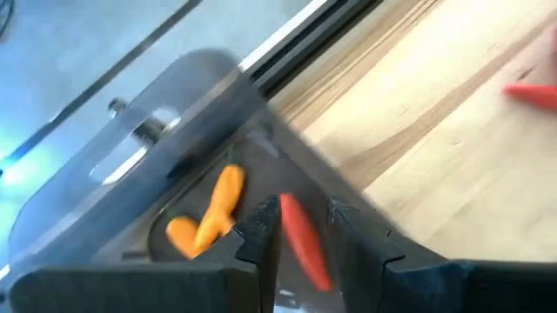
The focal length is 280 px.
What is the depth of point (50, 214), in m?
0.156
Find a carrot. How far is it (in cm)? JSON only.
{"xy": [302, 235], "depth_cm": 16.5}
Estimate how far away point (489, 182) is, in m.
0.161
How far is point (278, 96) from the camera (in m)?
0.213
